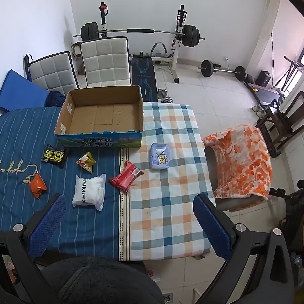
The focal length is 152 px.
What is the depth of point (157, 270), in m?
0.89
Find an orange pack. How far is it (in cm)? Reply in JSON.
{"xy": [38, 186], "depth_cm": 49.2}
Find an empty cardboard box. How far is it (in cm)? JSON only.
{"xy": [103, 113], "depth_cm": 68.9}
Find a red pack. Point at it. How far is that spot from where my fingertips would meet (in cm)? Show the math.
Where the fingertips would meet: pixel (130, 192), depth: about 12.9 cm
Red pack: pixel (125, 178), depth: about 51.9 cm
Forward = object depth - fingertip depth = 51.9 - 12.9 = 39.0 cm
Right of the fingertips: about -1.5 cm
Down from the fingertips: about 5.9 cm
Total distance = sqrt(forward^2 + right^2 + down^2) = sqrt(39.0^2 + (-1.5)^2 + 5.9^2) = 39.5 cm
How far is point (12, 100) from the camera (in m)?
0.75
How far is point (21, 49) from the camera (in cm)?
75.6
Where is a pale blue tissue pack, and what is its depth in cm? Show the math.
Pixel: (160, 156)
Opposite edges: (149, 156), (170, 156)
Size in pixels = 170 - 149 = 21 px
Actual size: about 7.9 cm
Distance from the camera = focal length * actual size / size in pixels = 152 * 7.9 / 21 = 57.2 cm
